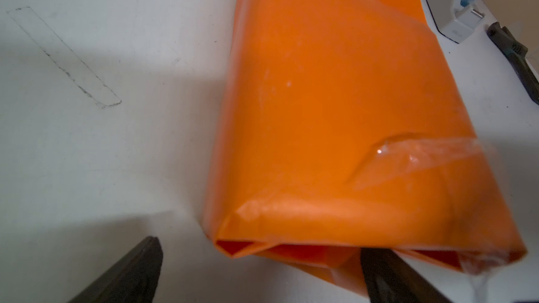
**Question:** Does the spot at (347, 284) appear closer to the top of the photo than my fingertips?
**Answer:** No.

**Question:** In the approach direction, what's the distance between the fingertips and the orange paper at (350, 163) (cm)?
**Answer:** 0.7 centimetres.

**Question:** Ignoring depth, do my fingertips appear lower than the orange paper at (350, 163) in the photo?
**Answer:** Yes.

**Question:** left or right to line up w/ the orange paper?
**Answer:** Right.

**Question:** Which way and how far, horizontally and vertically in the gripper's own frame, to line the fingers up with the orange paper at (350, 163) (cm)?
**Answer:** Right 3.6 centimetres, up 3.9 centimetres.

